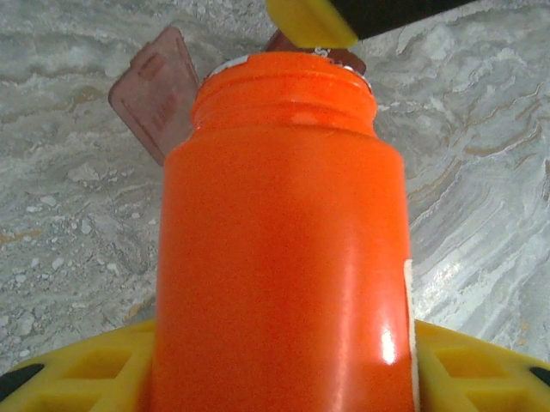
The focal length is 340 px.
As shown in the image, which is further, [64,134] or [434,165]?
[434,165]

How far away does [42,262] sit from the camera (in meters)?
0.122

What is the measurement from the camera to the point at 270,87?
6.4cm

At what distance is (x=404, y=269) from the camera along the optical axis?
0.213 feet

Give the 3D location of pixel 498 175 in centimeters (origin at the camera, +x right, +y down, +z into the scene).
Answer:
(11.1, -1.6, 17.0)

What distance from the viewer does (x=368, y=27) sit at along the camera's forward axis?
0.265 ft

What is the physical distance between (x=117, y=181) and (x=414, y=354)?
0.393 ft

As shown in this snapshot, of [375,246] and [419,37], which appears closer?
[375,246]

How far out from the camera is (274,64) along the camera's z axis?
0.209ft

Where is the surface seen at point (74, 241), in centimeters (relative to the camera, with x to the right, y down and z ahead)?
(-7.7, 1.3, 12.5)

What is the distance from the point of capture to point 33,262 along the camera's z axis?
0.121 metres

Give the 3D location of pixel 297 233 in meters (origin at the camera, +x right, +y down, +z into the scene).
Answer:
(0.003, 0.004, 0.056)

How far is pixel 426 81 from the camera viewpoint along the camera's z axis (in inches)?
6.83

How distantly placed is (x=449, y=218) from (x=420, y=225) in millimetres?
16

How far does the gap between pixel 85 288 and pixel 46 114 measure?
0.234 feet

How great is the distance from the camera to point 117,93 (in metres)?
0.081

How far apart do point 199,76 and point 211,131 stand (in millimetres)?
99

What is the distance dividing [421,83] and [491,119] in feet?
0.142

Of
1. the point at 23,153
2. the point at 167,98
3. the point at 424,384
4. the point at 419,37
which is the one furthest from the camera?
the point at 419,37

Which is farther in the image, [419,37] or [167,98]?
[419,37]

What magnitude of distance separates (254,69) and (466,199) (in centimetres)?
13.9

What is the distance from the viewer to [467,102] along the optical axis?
0.176 meters

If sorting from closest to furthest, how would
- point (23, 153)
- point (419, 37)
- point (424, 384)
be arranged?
point (424, 384) → point (23, 153) → point (419, 37)
